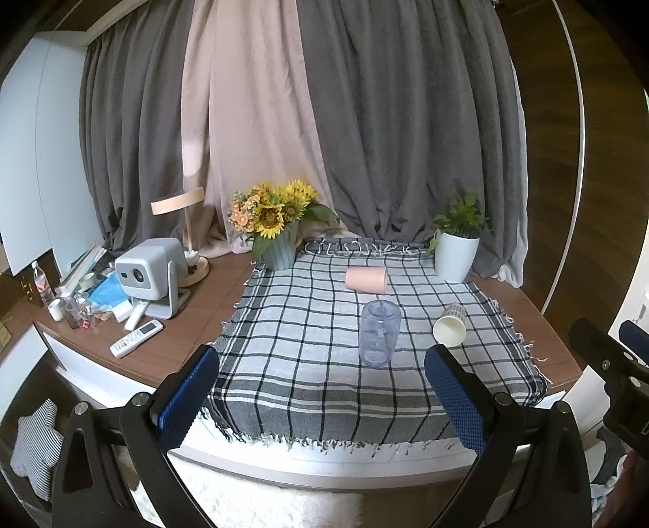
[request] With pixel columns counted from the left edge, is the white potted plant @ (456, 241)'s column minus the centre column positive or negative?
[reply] positive
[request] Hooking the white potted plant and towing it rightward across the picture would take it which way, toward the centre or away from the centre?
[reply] away from the centre
